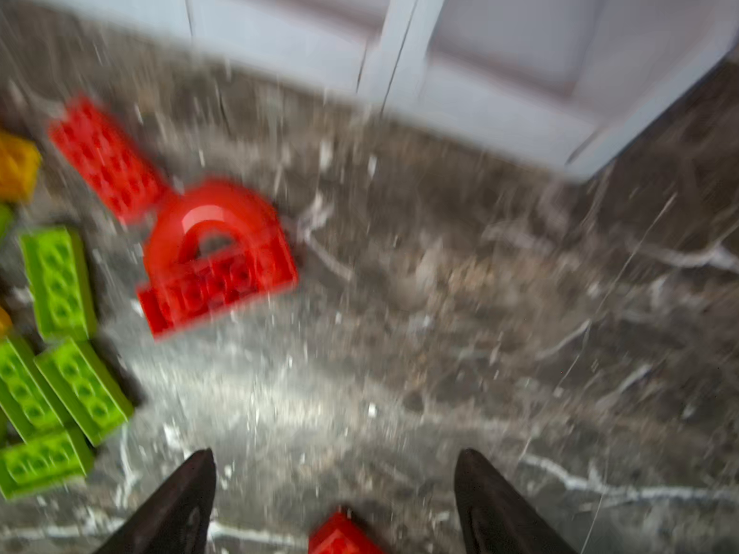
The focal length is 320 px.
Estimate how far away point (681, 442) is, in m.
0.230
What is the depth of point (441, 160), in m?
0.203
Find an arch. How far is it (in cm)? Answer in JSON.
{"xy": [216, 250], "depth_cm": 21.3}
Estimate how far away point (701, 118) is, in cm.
19.9
